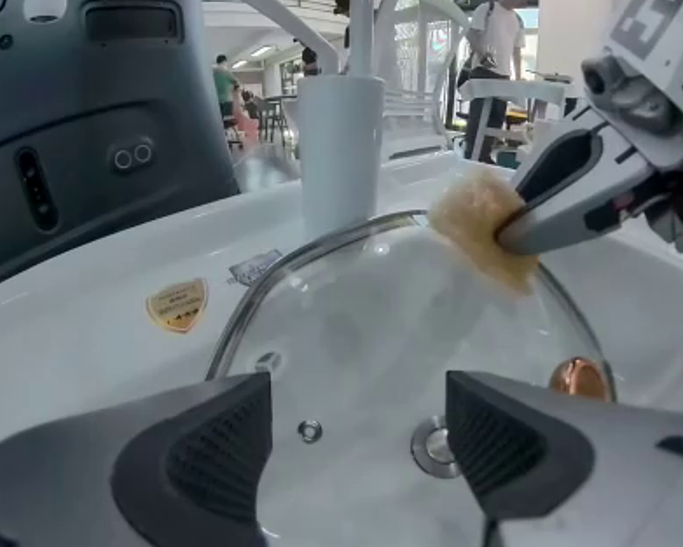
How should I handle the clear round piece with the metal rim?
Hold it gently by its edge and avoid knocking it, since it looks like glass that could crack.

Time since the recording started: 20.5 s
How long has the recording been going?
20.5 seconds

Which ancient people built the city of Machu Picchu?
The Inca

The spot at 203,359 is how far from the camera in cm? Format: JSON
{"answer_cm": 12.1}

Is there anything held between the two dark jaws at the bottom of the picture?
No, those jaws are open and don't appear to be gripping anything.

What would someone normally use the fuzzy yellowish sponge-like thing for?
Wiping and scrubbing surfaces

